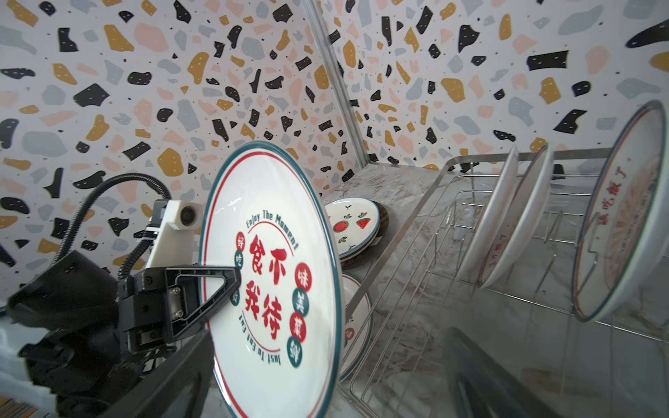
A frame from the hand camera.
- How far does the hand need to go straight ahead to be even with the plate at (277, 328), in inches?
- 2.3 inches
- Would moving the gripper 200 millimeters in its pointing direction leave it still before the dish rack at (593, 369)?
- No
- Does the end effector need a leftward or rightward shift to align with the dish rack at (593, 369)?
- Right
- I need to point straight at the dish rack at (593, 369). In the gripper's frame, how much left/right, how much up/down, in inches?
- 10.5 inches right, then 6.1 inches down
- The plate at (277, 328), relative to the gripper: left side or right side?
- Left
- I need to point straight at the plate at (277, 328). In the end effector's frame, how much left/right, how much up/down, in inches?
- 1.5 inches left, then 2.7 inches down
